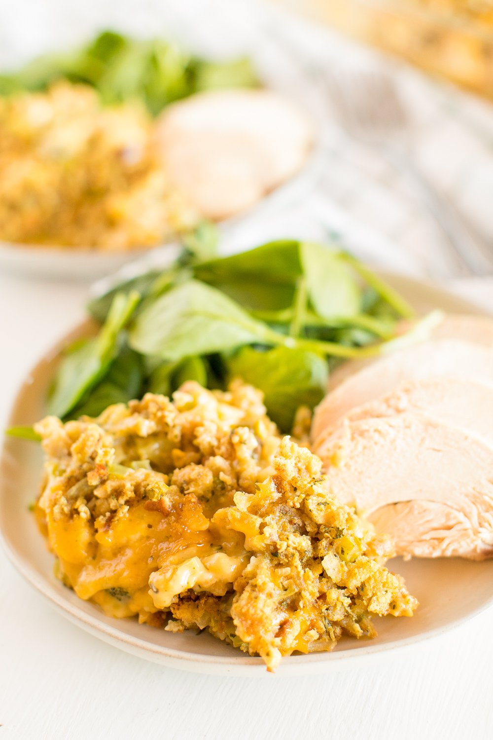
Prompt: The sliced chicken breast seen at 231,147 vs the leafy green salad seen at 231,328: how much deeper into the scene is the first?
a. 17 cm
b. 35 cm
Response: a. 17 cm

Prompt: The surface at 17,297 vs the fresh spinach leaf seen at 196,324: how much deeper into the scene is the first?
a. 61 cm
b. 35 cm
c. 21 cm
d. 12 cm
Response: d. 12 cm

Prompt: The surface at 256,132 vs the spinach stem seen at 380,287: how much deeper into the scene is the first?
a. 14 cm
b. 7 cm
c. 9 cm
Response: a. 14 cm

Prompt: the depth at the surface at 383,610?
a. 48 cm
b. 29 cm
c. 80 cm
d. 18 cm
Response: b. 29 cm

Prompt: Estimate the distance from the camera to the surface at 427,436.
a. 32 cm
b. 58 cm
Response: a. 32 cm

